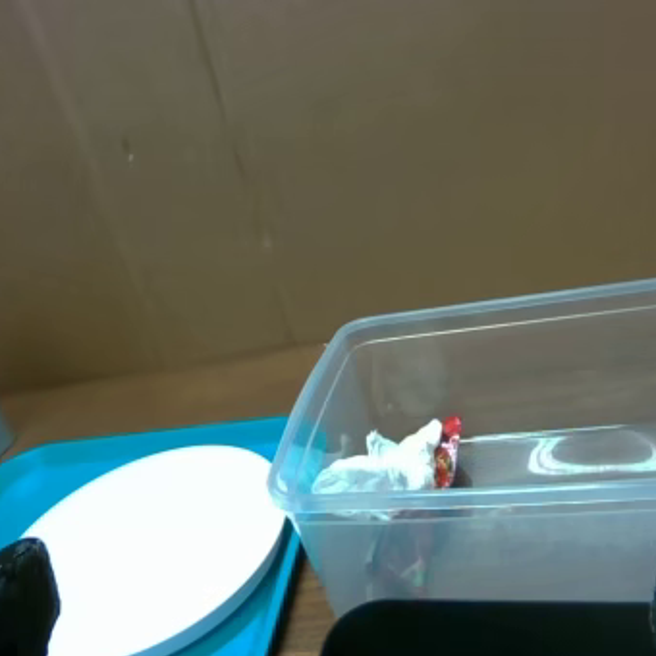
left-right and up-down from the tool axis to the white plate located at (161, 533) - left 12.8 cm and down 21.5 cm
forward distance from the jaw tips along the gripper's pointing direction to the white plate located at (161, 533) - 25.3 cm
